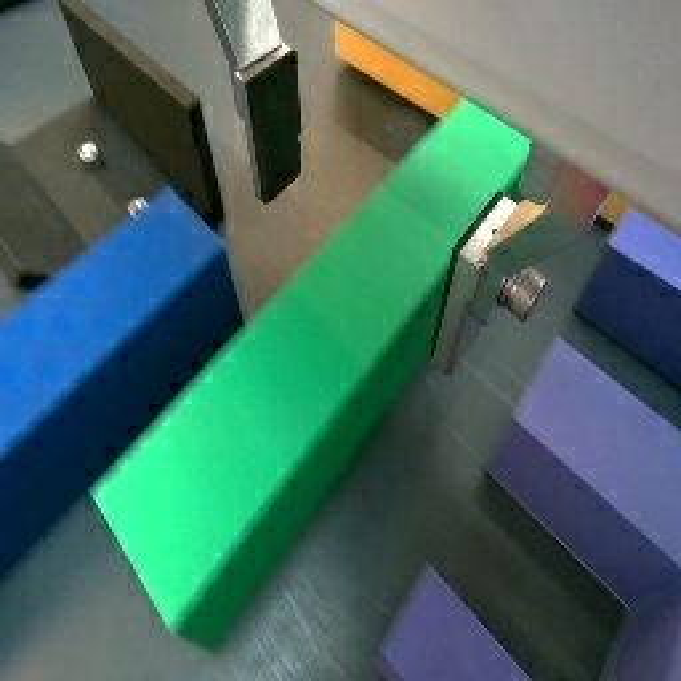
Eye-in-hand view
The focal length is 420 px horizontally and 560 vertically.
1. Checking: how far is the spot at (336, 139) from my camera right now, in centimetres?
23.5 centimetres
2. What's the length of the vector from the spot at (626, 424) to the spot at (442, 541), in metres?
0.062 metres
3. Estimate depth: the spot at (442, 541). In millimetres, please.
138 millimetres
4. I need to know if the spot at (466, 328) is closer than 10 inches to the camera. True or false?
True
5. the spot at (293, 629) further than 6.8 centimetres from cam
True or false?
True
